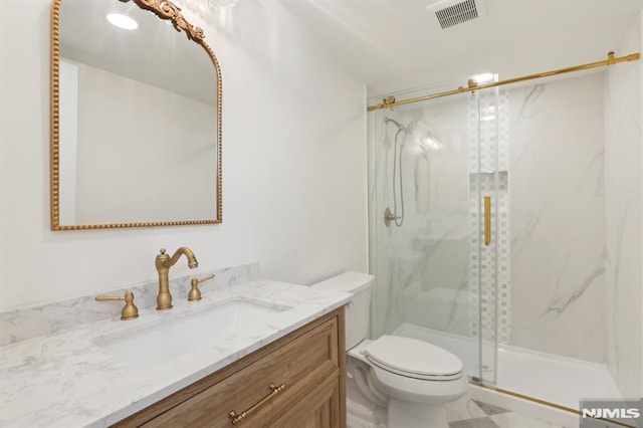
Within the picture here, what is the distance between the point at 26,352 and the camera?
0.70m

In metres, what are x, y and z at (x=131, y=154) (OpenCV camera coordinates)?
(-0.64, -0.20, 1.04)

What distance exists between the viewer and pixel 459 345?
6.86 ft

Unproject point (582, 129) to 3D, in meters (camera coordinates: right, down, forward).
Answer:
(1.95, -0.63, 2.32)

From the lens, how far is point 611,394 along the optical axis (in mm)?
1905

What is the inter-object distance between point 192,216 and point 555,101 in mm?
2744

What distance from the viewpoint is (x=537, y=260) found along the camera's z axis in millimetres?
2467

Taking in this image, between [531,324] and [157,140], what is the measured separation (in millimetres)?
2881

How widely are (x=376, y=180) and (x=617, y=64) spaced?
5.29ft

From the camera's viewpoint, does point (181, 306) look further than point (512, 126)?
No

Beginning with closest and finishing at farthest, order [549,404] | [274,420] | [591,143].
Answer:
[274,420] < [549,404] < [591,143]

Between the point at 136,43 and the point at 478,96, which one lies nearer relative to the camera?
the point at 136,43

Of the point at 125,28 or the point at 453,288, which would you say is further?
the point at 453,288

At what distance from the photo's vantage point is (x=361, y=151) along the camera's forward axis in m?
2.41

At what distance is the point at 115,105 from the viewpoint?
1.00 meters

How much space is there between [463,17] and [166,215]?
1768mm

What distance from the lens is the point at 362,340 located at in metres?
1.82

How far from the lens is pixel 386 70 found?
2.26 metres

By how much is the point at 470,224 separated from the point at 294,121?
4.45 ft

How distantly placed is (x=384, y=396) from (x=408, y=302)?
0.83 meters

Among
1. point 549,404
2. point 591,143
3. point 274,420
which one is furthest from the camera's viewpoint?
point 591,143

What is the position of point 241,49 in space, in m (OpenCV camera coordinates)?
(-0.36, -0.74, 1.41)

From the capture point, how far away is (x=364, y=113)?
2457mm
